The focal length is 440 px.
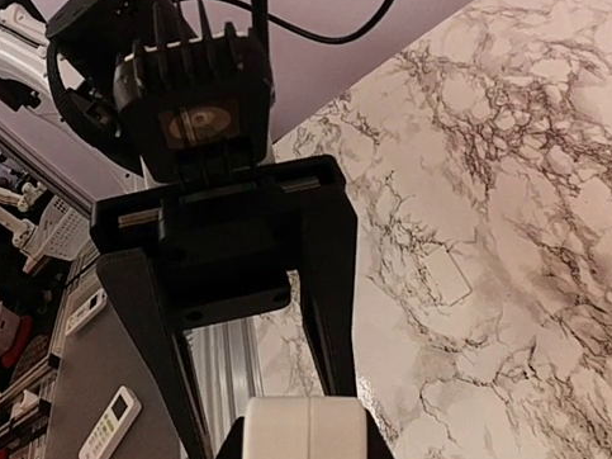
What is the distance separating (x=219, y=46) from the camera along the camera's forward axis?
0.293ft

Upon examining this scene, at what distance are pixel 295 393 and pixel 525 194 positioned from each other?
0.943 ft

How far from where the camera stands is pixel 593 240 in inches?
12.05

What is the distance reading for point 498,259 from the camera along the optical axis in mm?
356

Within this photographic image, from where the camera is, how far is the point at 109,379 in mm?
610

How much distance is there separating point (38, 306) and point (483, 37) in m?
2.81

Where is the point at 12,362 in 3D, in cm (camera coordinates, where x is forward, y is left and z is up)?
(198.9, 163.6, -76.2)

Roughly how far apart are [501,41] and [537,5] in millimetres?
94

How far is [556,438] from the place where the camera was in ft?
0.80

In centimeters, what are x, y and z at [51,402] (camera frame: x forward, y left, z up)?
(68.8, 47.9, -33.4)

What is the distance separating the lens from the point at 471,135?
0.46 meters

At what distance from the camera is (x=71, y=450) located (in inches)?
22.11

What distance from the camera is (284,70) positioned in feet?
2.29

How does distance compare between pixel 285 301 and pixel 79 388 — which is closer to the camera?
pixel 285 301

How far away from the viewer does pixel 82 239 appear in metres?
1.02

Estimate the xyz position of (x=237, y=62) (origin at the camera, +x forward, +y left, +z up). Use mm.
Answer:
(91, 15, 37)

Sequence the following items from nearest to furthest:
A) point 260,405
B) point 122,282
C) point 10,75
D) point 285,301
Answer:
point 260,405, point 122,282, point 285,301, point 10,75

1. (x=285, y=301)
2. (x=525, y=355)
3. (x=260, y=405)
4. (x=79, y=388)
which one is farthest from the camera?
(x=79, y=388)

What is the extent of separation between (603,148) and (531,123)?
9.2 centimetres

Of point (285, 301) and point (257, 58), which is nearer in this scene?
point (257, 58)

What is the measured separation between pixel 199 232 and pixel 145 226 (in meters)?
0.03

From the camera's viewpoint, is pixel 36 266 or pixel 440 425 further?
pixel 36 266

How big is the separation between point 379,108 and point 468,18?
0.719 feet
